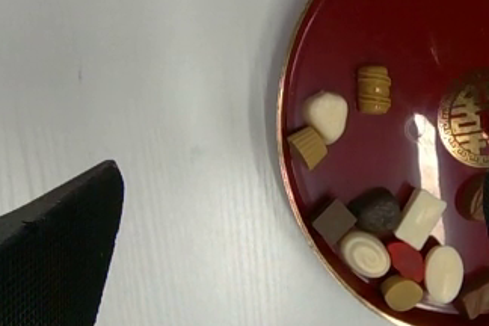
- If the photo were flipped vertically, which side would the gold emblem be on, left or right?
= right
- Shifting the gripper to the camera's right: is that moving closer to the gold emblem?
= yes
